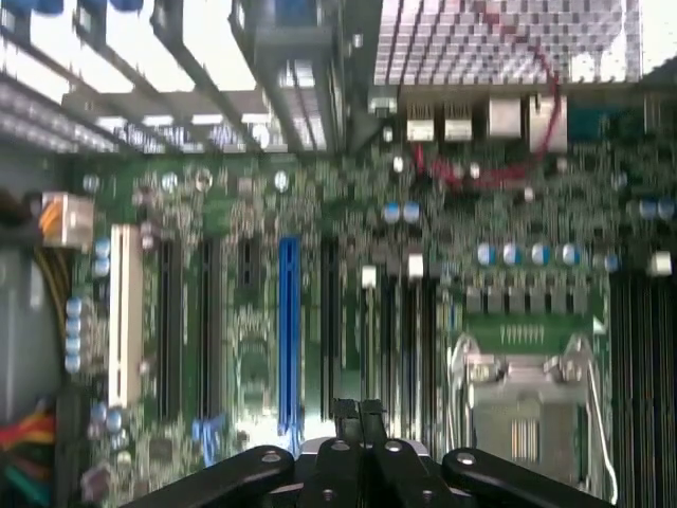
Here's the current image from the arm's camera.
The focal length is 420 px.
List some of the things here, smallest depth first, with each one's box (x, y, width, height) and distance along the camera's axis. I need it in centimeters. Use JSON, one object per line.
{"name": "blue capacitor", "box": [658, 198, 17, 22], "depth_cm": 20.2}
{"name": "white expansion slot", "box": [108, 224, 35, 183], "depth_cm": 20.2}
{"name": "blue capacitor", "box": [531, 243, 19, 23], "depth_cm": 20.2}
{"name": "blue capacitor", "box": [561, 243, 19, 23], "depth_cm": 20.2}
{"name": "blue capacitor", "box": [383, 203, 18, 20], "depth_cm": 20.3}
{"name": "blue capacitor", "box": [502, 242, 20, 24], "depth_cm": 20.3}
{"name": "blue capacitor", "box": [402, 202, 18, 21], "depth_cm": 20.3}
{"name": "blue capacitor", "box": [639, 199, 19, 21], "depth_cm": 20.4}
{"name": "black memory slot", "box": [610, 273, 67, 235], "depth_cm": 20.5}
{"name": "blue capacitor", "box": [477, 242, 19, 24], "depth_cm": 20.5}
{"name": "blue capacitor", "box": [65, 355, 16, 19], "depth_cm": 20.7}
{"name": "blue capacitor", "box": [65, 335, 16, 20], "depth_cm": 20.7}
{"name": "black memory slot", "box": [420, 278, 17, 172], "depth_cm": 20.8}
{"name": "blue capacitor", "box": [93, 258, 17, 19], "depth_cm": 20.8}
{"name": "blue capacitor", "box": [66, 297, 17, 22], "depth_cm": 20.8}
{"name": "blue expansion slot", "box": [278, 237, 22, 211], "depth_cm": 20.8}
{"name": "black memory slot", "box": [321, 237, 21, 182], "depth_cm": 21.0}
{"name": "black memory slot", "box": [157, 240, 26, 180], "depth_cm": 21.1}
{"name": "red cable", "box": [414, 0, 148, 187], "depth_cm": 21.1}
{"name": "black memory slot", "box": [198, 239, 24, 180], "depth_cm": 21.3}

